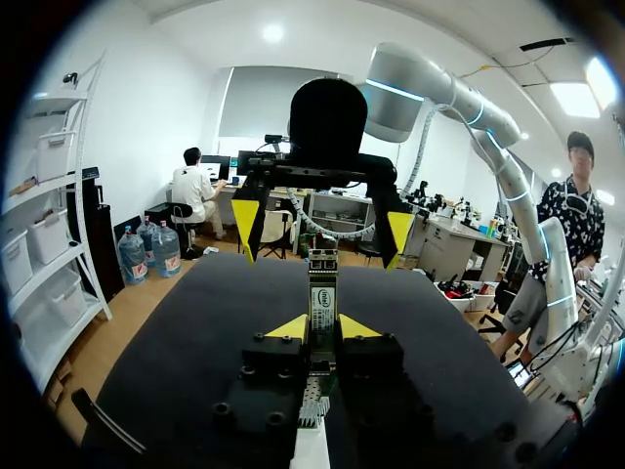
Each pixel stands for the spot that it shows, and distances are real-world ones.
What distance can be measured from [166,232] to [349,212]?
2.241 meters

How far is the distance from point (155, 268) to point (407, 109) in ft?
6.929

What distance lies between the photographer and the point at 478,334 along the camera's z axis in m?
0.337

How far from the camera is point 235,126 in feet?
8.411

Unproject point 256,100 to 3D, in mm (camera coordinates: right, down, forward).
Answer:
(-973, -2055, 2427)

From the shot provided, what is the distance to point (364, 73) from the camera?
218.0 centimetres

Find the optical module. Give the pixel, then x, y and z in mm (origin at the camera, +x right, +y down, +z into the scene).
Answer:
[322,294], at (0, 29, 106)

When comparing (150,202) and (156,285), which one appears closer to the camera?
(156,285)

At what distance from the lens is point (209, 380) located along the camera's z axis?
196 mm

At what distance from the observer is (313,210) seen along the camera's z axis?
2802 mm

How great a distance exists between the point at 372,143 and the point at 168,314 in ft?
10.056

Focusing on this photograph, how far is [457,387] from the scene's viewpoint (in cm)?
21.4

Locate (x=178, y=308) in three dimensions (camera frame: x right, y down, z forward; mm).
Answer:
(-273, 132, 304)

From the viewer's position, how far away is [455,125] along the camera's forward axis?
250.5cm

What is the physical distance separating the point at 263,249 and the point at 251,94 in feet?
7.622

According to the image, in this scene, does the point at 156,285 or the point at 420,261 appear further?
the point at 420,261

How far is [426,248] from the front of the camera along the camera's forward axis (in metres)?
1.930
